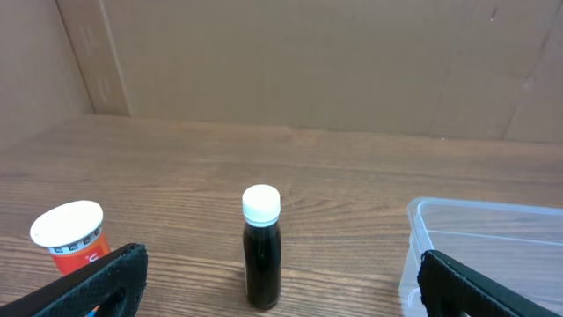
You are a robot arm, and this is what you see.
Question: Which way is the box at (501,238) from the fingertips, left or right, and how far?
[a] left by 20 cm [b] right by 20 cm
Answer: b

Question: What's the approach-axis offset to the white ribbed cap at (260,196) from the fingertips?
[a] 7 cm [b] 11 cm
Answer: b

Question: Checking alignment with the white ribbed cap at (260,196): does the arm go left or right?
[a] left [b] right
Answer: a

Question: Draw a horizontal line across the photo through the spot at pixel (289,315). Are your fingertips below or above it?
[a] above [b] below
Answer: a

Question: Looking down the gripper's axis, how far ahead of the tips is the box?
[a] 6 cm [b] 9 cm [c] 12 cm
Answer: c

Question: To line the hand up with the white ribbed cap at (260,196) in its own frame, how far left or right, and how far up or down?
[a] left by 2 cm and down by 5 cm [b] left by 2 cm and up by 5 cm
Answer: a

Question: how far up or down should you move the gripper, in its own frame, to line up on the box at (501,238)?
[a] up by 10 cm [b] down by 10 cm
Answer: b

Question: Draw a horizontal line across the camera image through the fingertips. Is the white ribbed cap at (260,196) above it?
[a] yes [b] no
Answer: a

